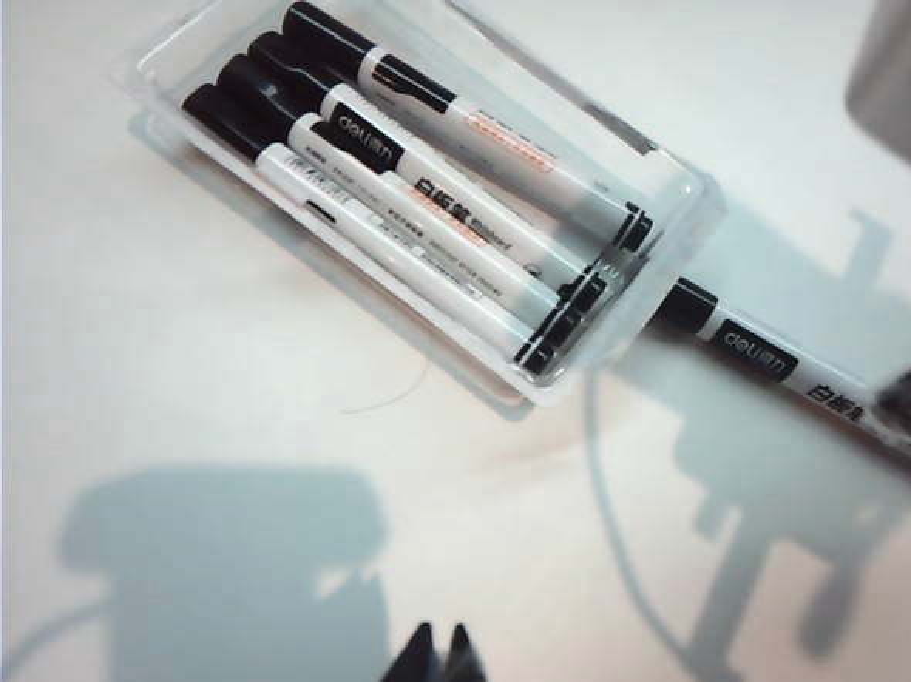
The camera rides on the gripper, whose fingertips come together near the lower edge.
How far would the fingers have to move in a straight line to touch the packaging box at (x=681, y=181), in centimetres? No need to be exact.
21 cm.
